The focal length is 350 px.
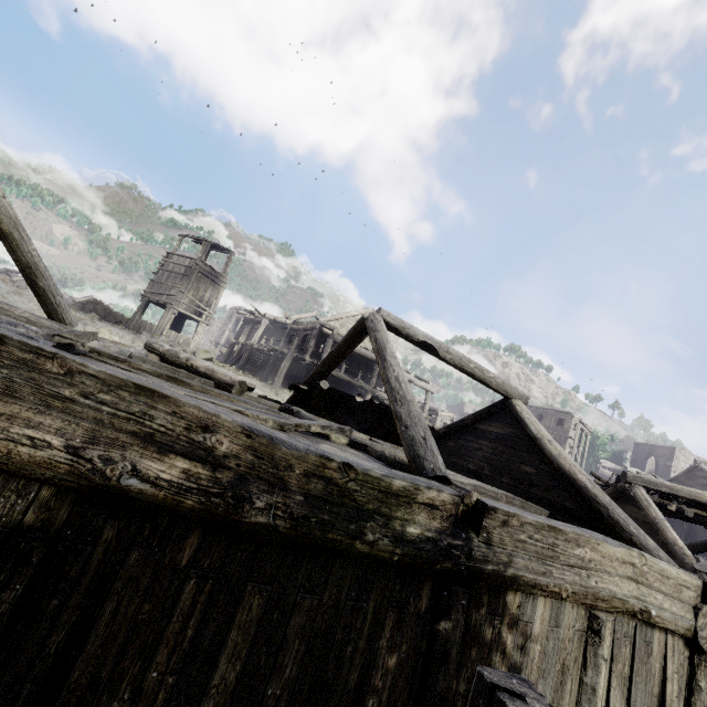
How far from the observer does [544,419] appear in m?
43.6

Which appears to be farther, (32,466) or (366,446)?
(366,446)

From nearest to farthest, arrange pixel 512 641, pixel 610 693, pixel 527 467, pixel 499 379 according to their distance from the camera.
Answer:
pixel 512 641
pixel 610 693
pixel 527 467
pixel 499 379

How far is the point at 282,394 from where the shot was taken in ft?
67.9

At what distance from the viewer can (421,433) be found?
193 inches

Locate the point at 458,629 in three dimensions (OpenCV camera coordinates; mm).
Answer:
(1063, 2776, 3561)

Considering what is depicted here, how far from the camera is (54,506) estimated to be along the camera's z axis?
2.49 metres

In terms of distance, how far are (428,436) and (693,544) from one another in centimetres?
1750

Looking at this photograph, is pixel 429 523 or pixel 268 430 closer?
pixel 268 430

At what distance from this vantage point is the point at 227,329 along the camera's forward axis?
4941cm

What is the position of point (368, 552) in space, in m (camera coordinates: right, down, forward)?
(0.14, 1.86, 3.30)

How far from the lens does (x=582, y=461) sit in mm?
44938

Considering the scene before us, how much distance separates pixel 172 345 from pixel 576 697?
20771 millimetres

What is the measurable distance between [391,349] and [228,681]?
17.6 ft

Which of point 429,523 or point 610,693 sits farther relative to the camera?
point 610,693

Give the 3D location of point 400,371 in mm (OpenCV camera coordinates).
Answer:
(843, 327, 6348)

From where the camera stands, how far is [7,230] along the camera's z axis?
274 inches

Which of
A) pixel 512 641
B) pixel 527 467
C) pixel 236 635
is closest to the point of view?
pixel 236 635

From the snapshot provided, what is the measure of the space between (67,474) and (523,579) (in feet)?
14.7

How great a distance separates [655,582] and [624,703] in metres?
1.54

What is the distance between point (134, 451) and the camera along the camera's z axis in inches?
104

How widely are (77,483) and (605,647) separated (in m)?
5.97

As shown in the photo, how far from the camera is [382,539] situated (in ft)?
11.0
